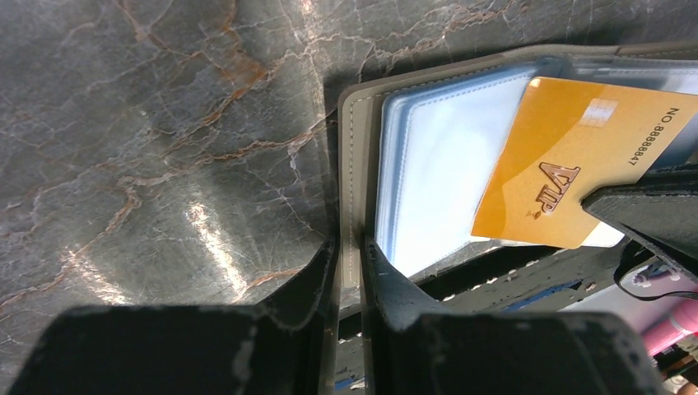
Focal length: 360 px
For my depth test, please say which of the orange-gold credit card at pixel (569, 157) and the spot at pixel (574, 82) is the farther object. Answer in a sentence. The orange-gold credit card at pixel (569, 157), it's more distant.
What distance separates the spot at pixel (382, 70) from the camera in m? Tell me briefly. Approximately 0.107 metres.
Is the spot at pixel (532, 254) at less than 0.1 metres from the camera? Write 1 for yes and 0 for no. 0
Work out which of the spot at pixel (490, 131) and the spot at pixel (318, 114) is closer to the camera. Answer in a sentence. The nearer one is the spot at pixel (318, 114).
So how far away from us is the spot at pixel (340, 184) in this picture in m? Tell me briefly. Somewhere near 0.130 metres.
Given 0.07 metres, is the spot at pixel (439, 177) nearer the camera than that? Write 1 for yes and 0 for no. 0
